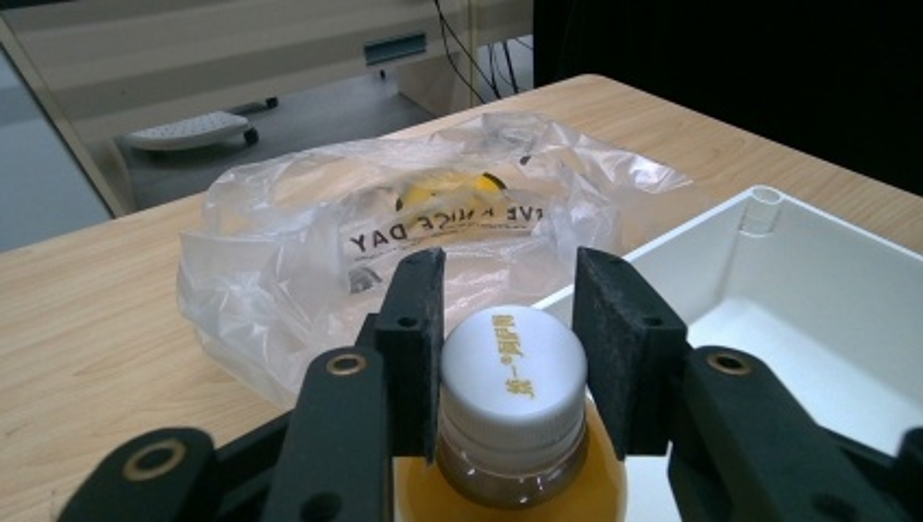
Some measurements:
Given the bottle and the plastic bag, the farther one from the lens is the plastic bag.
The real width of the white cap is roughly 25 mm.
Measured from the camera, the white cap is 88 mm away.
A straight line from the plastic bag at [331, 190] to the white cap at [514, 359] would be 298 mm long.
